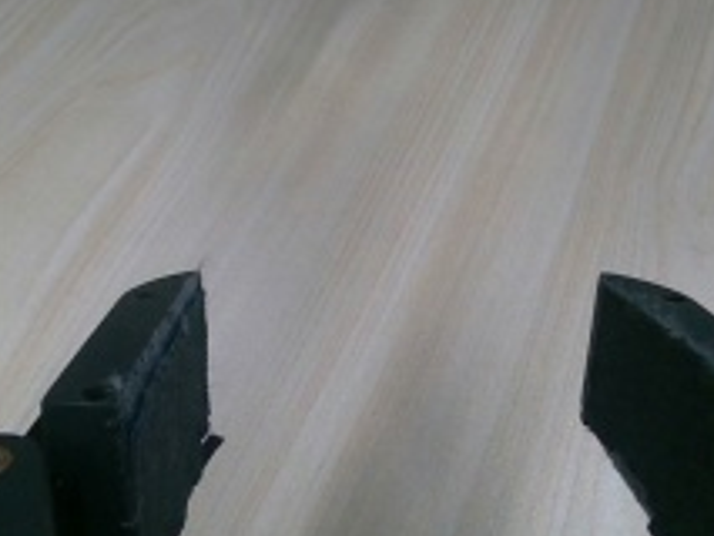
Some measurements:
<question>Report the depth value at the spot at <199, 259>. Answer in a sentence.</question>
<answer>Seen from the camera, the spot at <199, 259> lies at a depth of 19.2 cm.</answer>
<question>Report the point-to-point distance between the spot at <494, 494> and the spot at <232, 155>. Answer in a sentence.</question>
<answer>Taking depth into account, the spot at <494, 494> and the spot at <232, 155> are 11.7 cm apart.</answer>
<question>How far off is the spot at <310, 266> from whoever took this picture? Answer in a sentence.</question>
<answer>Along the camera's viewing axis, the spot at <310, 266> is 19.2 cm out.</answer>
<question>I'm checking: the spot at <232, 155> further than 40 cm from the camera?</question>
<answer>no</answer>
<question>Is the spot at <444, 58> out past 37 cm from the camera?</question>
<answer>no</answer>
